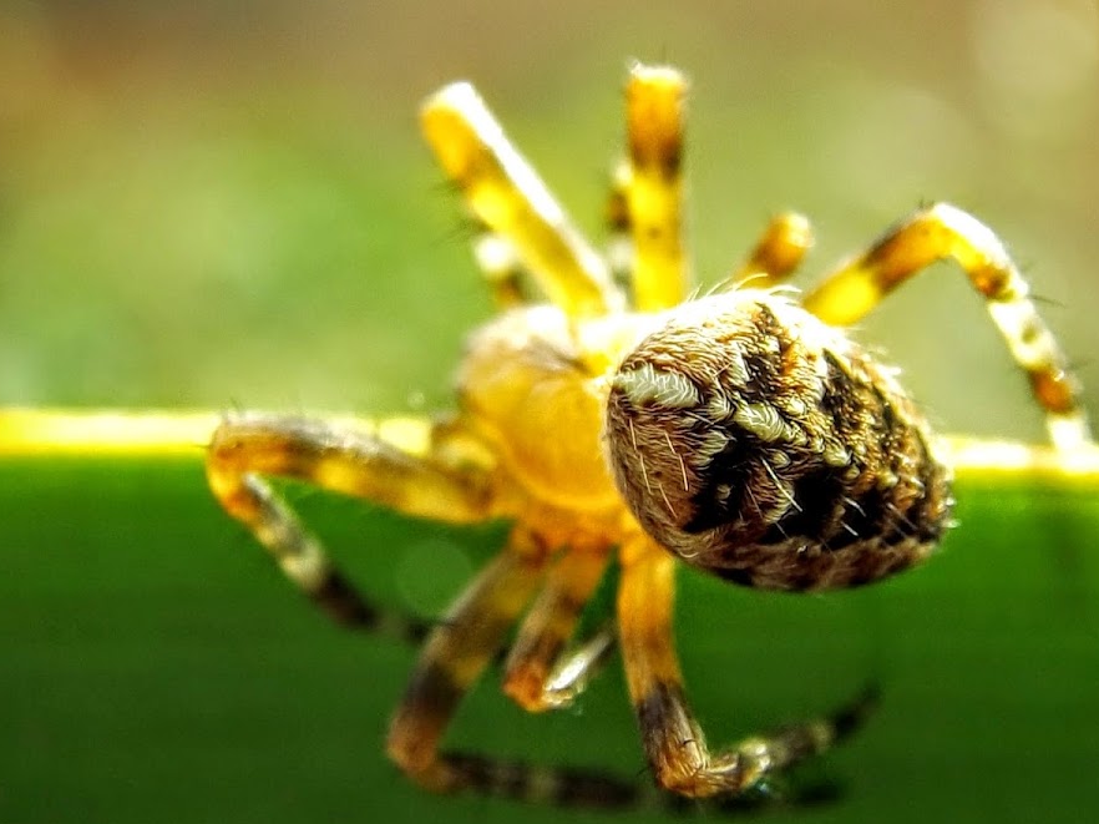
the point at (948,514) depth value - 0.03 m.
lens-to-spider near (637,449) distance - 0.03 m.
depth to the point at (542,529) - 0.03 m.
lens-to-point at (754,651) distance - 0.03 m.
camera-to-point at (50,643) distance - 0.03 m.
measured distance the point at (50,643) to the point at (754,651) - 0.01 m.
